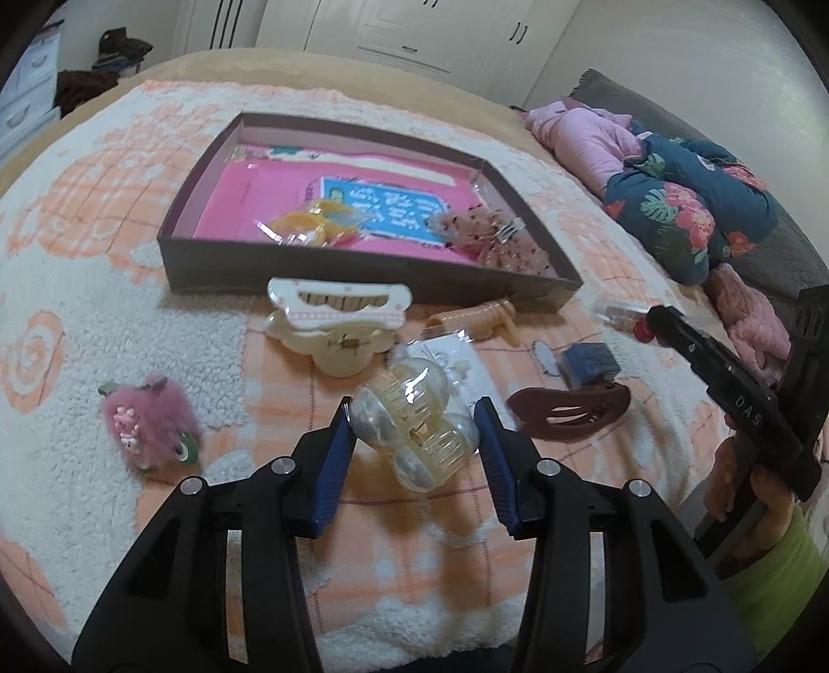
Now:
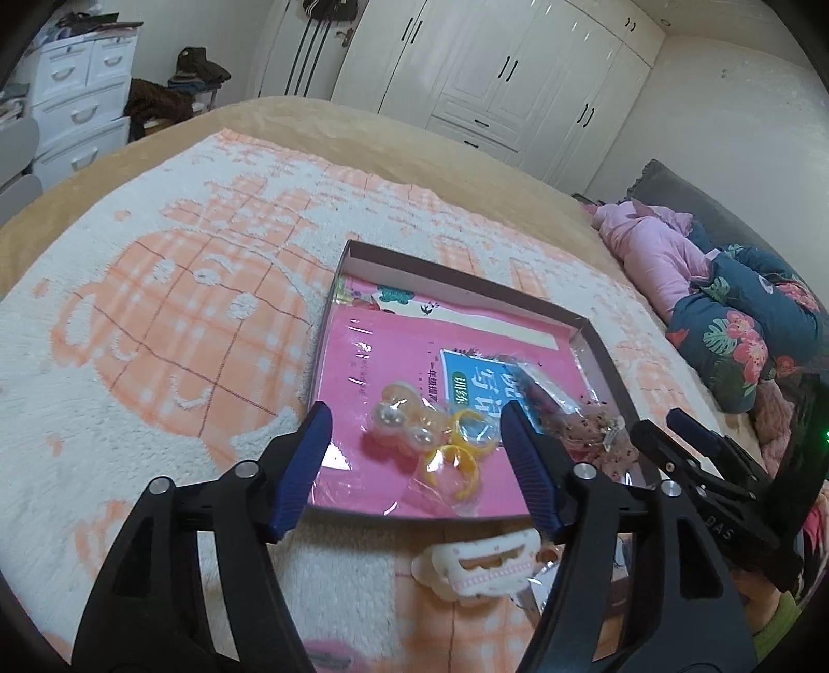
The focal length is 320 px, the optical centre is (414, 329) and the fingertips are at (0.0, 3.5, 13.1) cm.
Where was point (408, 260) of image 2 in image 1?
[295, 120]
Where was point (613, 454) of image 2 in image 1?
[513, 249]
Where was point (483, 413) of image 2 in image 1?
[357, 211]
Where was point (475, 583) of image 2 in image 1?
[319, 318]
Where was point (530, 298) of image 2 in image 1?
[420, 141]
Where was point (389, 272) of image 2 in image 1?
[280, 133]
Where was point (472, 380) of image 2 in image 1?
[350, 193]
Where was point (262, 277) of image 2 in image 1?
[171, 154]
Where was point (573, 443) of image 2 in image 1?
[464, 238]
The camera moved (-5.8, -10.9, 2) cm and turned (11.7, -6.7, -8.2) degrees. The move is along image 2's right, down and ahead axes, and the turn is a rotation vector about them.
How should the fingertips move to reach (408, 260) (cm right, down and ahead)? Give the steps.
Match in image 1: (295, 120)
Lens distortion: too large to triangulate
Estimated depth ≈ 29.4 cm
Right of the camera ≈ -0.5 cm
Down from the camera ≈ -6.5 cm
Offset = (right, down, depth) − fingertips = (-0.5, -6.5, 29.4) − (0.0, 3.5, 13.1) = (-0.5, -10.0, 16.3) cm
Is that point where the fingertips would close? no
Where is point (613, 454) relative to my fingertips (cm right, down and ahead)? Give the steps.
Match in image 1: (513, 249)
Lens distortion: too large to triangulate
Estimated depth ≈ 22.6 cm
Right of the camera ≈ 17.6 cm
Down from the camera ≈ 11.0 cm
Offset = (right, down, depth) − fingertips = (17.6, 11.0, 22.6) − (0.0, 3.5, 13.1) = (17.6, 7.5, 9.5) cm
Is that point where the fingertips would close? no
